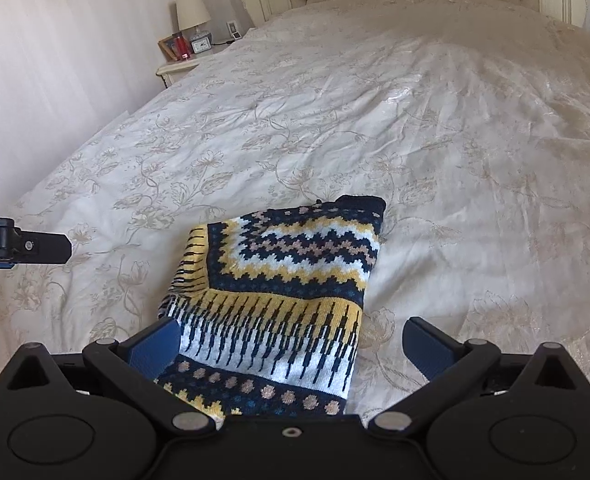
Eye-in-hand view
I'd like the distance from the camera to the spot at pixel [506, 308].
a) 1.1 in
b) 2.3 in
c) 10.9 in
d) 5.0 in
c
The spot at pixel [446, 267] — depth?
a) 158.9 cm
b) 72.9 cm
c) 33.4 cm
c
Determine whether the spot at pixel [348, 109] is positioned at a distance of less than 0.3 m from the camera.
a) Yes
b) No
b
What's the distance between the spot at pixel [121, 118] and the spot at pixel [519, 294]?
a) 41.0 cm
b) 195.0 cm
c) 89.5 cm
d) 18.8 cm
b
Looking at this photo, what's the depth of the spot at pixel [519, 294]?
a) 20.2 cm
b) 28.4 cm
b
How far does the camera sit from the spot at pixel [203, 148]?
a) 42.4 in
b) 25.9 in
b
